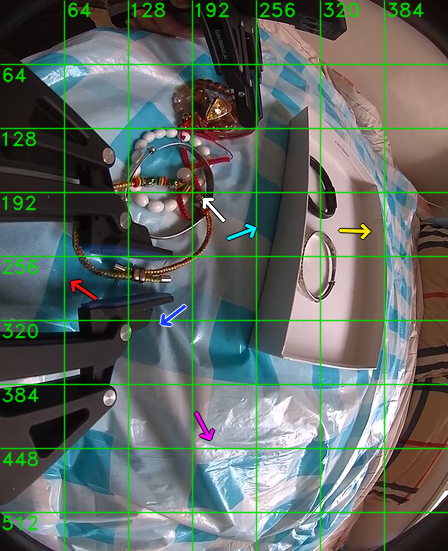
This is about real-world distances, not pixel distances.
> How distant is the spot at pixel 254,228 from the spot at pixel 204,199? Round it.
About 5 cm
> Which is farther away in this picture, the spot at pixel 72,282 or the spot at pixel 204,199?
The spot at pixel 204,199
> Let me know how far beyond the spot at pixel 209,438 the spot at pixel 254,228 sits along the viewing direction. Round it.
About 6 cm
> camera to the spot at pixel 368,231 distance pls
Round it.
About 25 cm
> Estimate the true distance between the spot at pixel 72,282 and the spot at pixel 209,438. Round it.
About 11 cm
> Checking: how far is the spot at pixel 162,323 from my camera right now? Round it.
About 11 cm
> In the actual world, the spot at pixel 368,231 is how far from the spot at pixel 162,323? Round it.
About 31 cm
